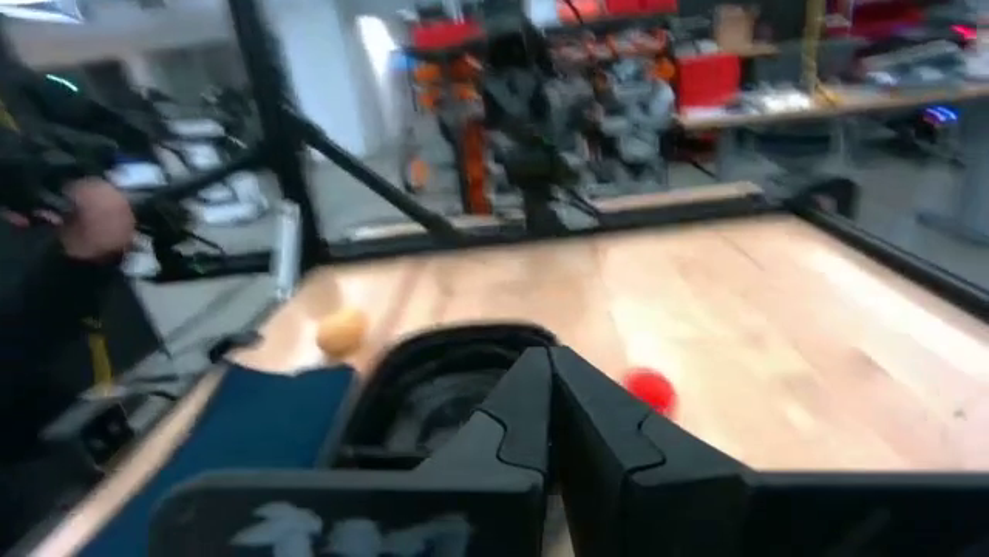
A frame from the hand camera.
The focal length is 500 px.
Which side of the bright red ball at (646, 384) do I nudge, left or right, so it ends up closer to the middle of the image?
right
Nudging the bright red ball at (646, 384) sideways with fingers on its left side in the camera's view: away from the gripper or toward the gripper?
away from the gripper
